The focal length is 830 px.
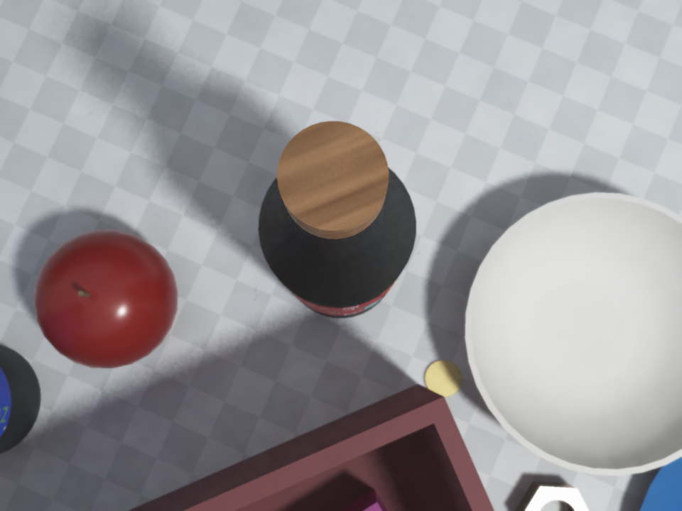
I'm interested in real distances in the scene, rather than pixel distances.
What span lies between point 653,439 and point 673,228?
0.346ft

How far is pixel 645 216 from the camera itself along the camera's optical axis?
42.0cm

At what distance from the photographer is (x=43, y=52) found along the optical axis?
0.468m

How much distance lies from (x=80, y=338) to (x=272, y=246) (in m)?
0.139

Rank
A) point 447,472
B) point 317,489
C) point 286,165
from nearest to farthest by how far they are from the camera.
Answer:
point 286,165 → point 447,472 → point 317,489

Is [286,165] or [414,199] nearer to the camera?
[286,165]

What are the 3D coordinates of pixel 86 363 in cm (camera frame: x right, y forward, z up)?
(-12.3, 40.3, -5.2)

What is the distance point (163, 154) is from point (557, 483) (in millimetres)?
275

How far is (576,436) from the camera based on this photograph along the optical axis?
0.423m

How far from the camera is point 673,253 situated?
42.8cm

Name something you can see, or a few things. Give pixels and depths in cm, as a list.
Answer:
- coin (443, 377): 44.4 cm
- bowl (584, 333): 44.4 cm

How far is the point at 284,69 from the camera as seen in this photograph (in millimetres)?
465

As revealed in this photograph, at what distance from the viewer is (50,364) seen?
44.8cm

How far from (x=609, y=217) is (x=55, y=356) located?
301mm

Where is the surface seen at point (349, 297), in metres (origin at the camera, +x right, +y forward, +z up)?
(0.003, 0.307, -0.016)

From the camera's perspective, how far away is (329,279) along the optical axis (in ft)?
0.957

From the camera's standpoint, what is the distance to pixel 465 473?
12.71 inches
